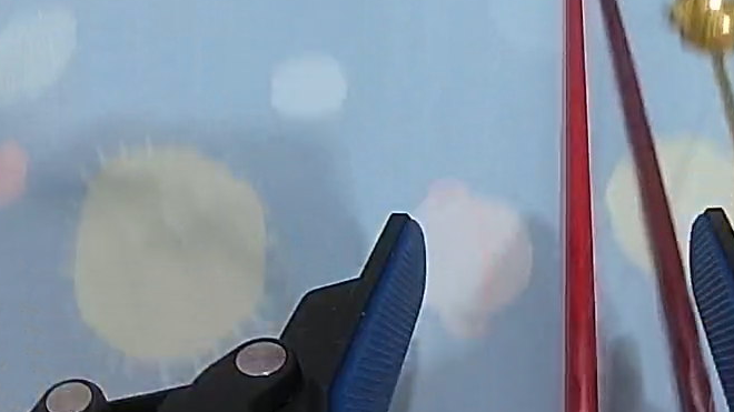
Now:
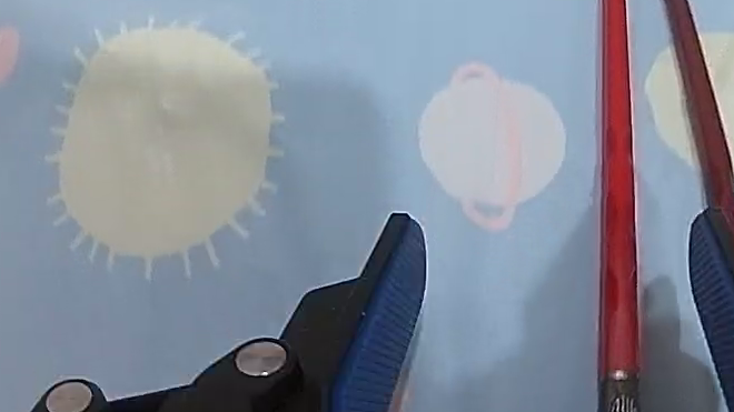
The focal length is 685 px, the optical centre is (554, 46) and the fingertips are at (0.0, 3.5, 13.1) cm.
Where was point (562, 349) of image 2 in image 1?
out of view
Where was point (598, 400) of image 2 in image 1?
out of view
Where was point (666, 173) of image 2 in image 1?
[624, 281]
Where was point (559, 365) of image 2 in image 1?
out of view
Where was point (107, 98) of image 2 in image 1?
[112, 214]
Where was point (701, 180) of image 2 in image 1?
[656, 286]
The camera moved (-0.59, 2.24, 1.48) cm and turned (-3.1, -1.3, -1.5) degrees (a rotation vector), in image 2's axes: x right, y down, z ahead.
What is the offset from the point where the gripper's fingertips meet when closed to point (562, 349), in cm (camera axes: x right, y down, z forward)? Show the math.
Match in image 1: out of view, so can't triangulate
Depth ≈ 13.0 cm
Right of the camera ≈ 0.2 cm
Down from the camera ≈ 6.2 cm
From the fingertips = (right, down, depth) - fingertips = (0.2, 6.2, 13.0) - (0.0, 3.5, 13.1) = (0.2, 2.7, -0.1) cm
Between the fingers? no
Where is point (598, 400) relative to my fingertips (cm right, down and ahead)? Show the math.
Match in image 1: out of view, so can't triangulate
Depth ≈ 12.4 cm
Right of the camera ≈ 0.9 cm
Down from the camera ≈ 7.1 cm
From the fingertips = (right, down, depth) - fingertips = (0.9, 7.1, 12.4) - (0.0, 3.5, 13.1) = (0.9, 3.6, -0.7) cm
Between the fingers? no
